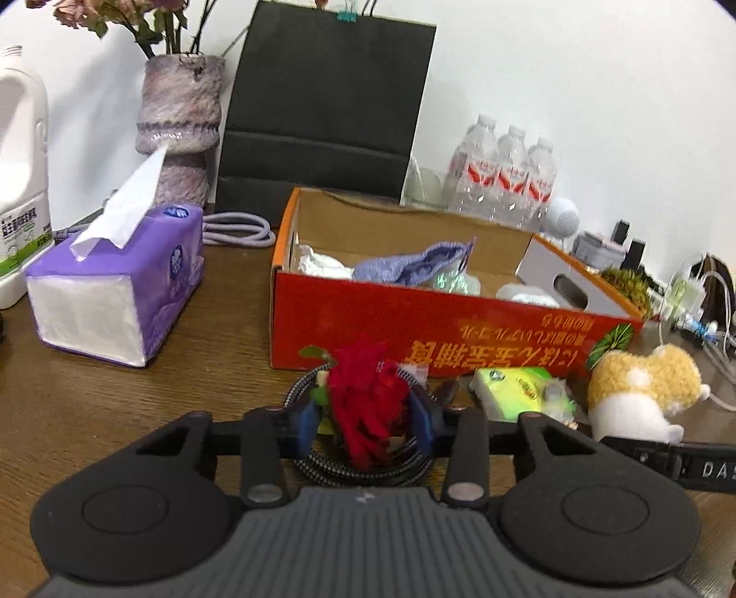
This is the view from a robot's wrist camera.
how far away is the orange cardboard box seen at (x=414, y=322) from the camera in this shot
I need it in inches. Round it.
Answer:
8 in.
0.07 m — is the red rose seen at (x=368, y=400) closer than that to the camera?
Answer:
No.
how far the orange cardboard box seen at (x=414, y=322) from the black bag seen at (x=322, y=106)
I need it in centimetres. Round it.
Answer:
34 cm.
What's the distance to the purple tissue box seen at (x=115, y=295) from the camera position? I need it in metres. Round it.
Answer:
0.16 m.
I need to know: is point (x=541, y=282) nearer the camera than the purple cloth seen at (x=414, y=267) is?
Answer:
No.
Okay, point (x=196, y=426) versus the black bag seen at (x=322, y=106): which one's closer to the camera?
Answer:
Point (x=196, y=426).
